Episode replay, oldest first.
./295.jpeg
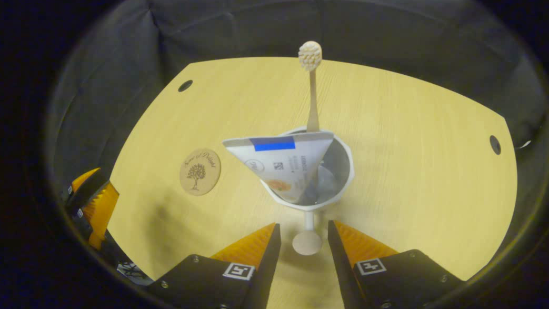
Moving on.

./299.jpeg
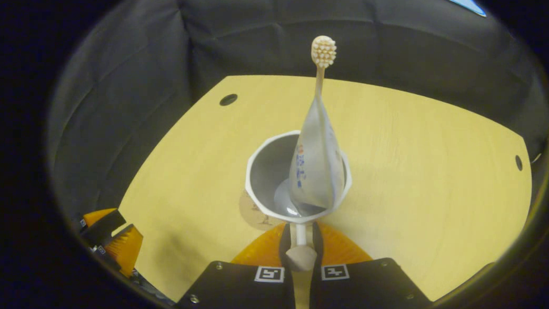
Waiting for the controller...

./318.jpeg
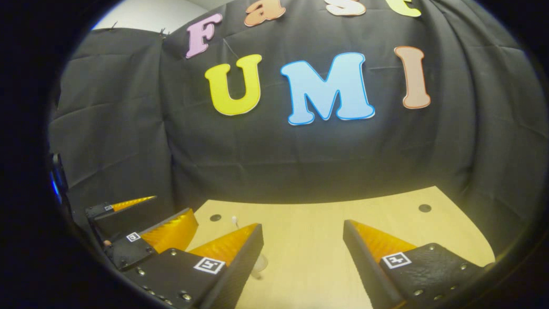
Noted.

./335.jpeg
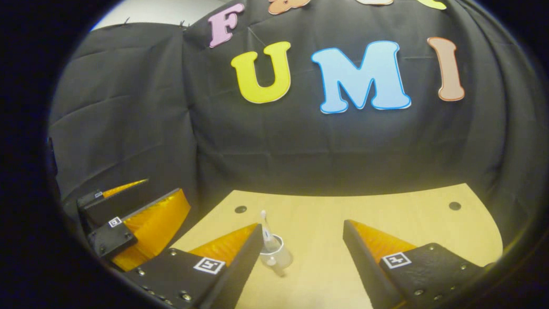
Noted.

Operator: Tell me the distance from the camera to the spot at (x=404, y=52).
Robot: ~36.9 centimetres.
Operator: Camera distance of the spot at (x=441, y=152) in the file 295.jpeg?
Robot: ~18.6 centimetres.
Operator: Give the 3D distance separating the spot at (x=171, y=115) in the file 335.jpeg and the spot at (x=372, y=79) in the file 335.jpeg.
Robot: ~115.1 centimetres.
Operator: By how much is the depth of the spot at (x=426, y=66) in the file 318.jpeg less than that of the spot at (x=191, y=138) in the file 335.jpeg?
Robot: 60.6 centimetres.
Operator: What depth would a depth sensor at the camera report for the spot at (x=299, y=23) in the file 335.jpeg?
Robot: ~54.9 centimetres.
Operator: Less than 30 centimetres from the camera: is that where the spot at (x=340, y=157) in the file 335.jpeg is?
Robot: No.
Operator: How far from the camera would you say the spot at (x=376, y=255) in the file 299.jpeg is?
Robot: ~15.0 centimetres.
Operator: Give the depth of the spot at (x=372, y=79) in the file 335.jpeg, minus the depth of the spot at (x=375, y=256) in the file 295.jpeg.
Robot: 40.0 centimetres.
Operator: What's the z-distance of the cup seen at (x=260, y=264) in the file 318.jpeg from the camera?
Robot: ~39.8 centimetres.
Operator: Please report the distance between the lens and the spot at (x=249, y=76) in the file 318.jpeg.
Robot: ~71.1 centimetres.
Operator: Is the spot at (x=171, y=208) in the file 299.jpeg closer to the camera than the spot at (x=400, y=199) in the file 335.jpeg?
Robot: Yes.
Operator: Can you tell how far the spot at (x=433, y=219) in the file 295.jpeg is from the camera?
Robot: ~14.8 centimetres.
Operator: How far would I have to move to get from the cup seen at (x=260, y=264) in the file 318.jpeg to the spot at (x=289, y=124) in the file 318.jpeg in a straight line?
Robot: ~59.3 centimetres.
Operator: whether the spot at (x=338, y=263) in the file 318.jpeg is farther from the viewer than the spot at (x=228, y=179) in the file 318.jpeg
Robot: No.
